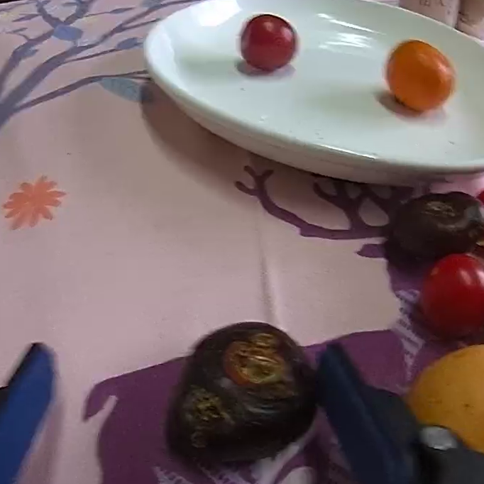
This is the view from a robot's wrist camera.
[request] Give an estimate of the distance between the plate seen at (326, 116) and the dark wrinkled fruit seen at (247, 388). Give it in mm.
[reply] 176 mm
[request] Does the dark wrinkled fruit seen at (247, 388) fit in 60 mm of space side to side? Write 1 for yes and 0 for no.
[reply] 1
